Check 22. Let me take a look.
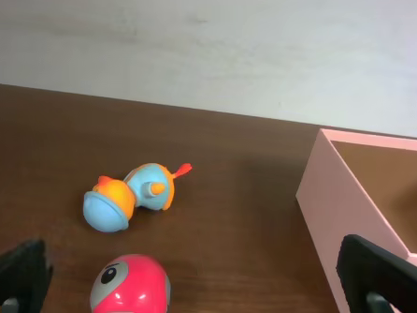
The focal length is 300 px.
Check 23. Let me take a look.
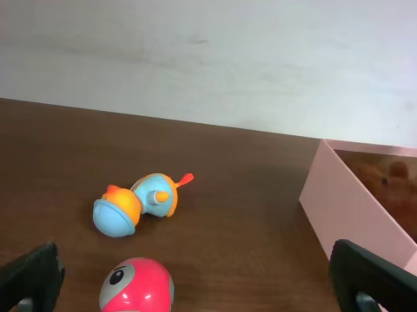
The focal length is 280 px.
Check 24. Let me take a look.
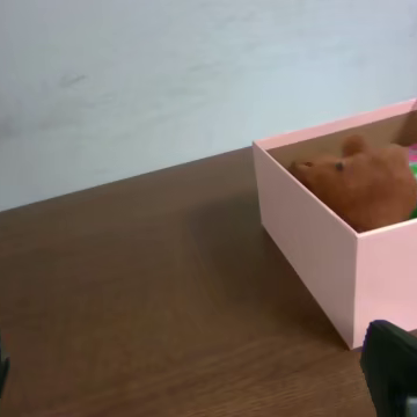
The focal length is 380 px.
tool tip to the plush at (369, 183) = 29.2 cm
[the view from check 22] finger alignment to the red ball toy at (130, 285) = 4.6 cm left and 10.9 cm down
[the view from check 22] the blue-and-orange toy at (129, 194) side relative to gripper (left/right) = left
